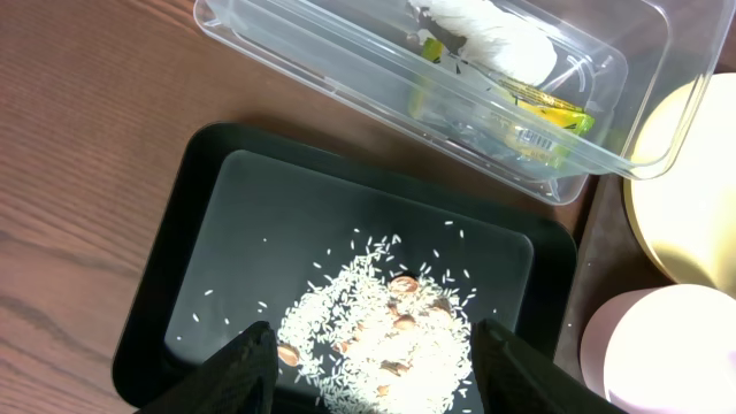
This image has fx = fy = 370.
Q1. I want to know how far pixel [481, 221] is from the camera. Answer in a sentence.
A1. In this image, the depth of pixel [481, 221] is roughly 28.8cm.

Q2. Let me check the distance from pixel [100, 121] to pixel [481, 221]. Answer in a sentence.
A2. In the real scene, pixel [100, 121] and pixel [481, 221] are separated by 30.0cm, point to point.

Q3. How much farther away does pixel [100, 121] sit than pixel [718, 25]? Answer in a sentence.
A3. In this image, pixel [100, 121] is behind pixel [718, 25] by roughly 7.5cm.

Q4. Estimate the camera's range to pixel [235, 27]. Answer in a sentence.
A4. The picture puts pixel [235, 27] at a depth of 28.4cm.

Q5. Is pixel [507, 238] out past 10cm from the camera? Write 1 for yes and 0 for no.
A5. 1

